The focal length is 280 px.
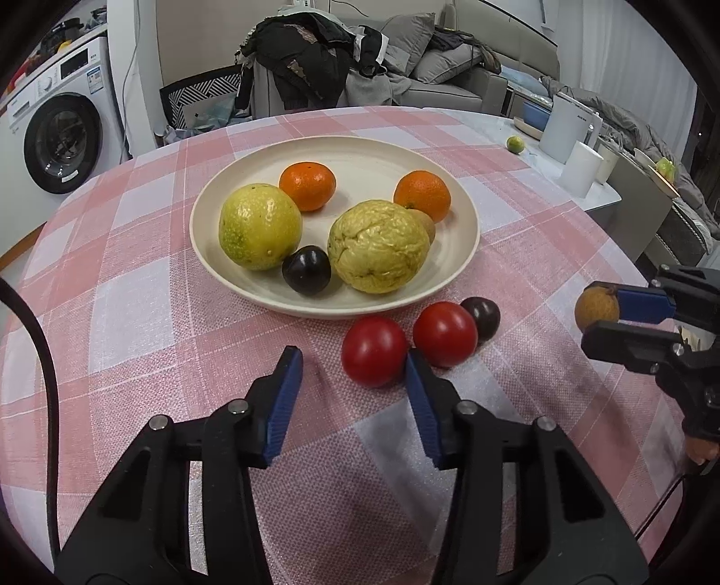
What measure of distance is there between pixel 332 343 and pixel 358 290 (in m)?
0.033

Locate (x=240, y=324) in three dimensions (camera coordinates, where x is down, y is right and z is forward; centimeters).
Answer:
(2.3, -6.0, 14.0)

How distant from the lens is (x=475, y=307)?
0.130 meters

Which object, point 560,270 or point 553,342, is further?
point 560,270

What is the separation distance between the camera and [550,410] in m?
0.112

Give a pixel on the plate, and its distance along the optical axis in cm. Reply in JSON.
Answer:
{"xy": [459, 243], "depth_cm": 16.9}

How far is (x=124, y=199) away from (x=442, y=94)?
4.443 feet

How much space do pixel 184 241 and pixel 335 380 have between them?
149mm

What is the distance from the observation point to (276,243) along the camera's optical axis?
13.4 centimetres

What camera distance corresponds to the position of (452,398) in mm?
82

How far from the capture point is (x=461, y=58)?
1.055 m

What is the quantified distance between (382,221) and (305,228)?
78 mm

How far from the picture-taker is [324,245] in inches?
6.86

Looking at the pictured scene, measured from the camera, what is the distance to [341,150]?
24.0 centimetres

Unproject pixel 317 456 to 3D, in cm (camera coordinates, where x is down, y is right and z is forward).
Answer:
(7.4, -1.5, 10.1)

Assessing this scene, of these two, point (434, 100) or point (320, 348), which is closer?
point (320, 348)

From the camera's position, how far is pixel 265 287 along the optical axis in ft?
0.487

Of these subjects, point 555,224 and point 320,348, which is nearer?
point 320,348
